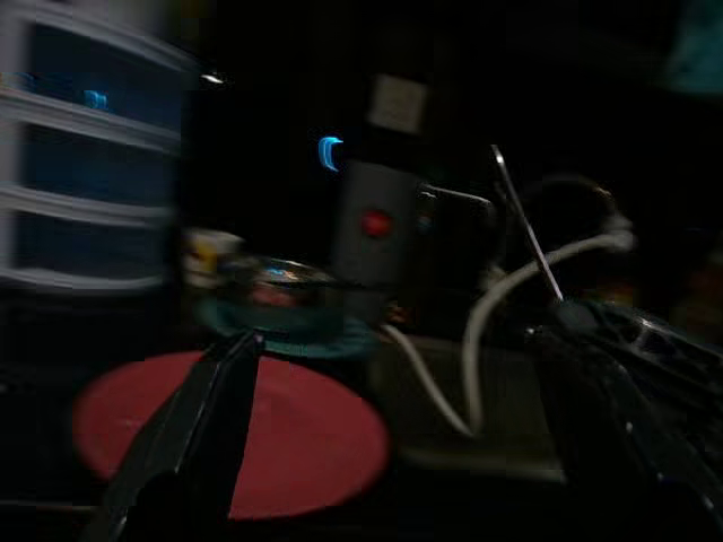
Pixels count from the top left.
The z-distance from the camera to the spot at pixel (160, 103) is 61 centimeters.
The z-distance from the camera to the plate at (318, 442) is 36 centimeters.
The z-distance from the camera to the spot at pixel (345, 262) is 70 centimeters.
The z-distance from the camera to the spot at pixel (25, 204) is 51 centimeters.
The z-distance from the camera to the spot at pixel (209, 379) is 8 centimeters.
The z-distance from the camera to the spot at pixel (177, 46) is 59 centimeters.
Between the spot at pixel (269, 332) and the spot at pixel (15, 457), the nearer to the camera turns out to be the spot at pixel (15, 457).
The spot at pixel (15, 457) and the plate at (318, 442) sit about 20 centimeters from each other.
